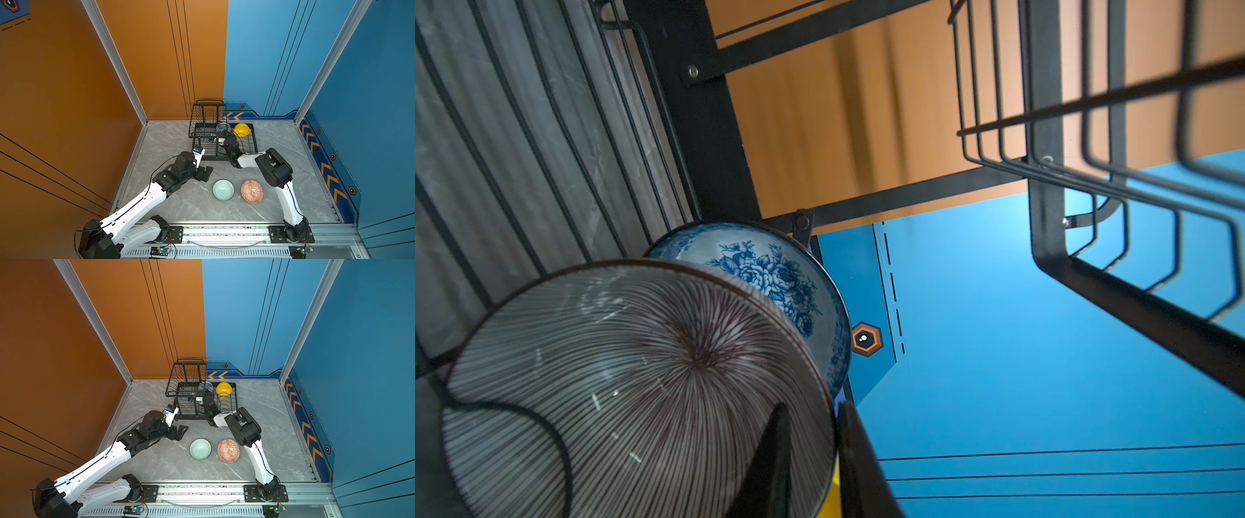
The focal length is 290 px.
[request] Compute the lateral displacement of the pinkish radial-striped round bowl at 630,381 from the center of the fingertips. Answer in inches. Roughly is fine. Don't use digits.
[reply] three inches to the left
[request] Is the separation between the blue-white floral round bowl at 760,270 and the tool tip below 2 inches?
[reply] no
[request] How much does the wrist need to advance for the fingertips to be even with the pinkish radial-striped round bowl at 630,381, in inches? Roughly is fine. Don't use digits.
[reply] one inch
